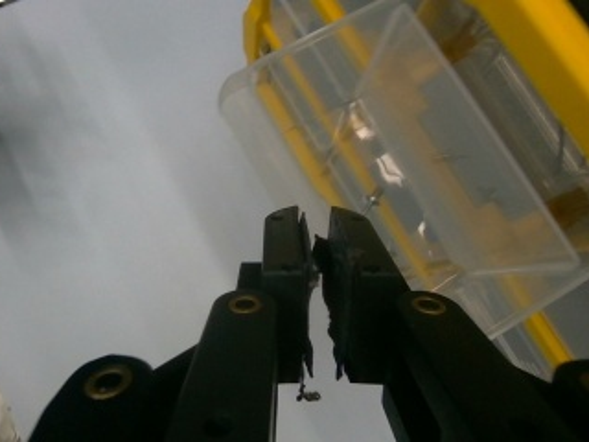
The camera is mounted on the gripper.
Query: Distance of the spot at x=46, y=348 from the lens? I need it in centimeters. Just the number.
Result: 37.9
Query: The spot at x=446, y=279 and the spot at x=146, y=279: which of them is farther from the lens?
Result: spot at x=146, y=279
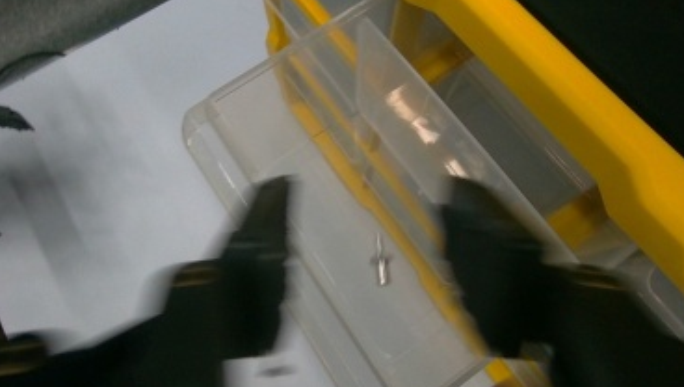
Query: Distance of the spot at x=103, y=324 from the lens? I need it in centimeters. Just the number.
Result: 39.4
Query: The spot at x=54, y=214 and the spot at x=645, y=224: which of them is farther from the lens?
Result: spot at x=54, y=214
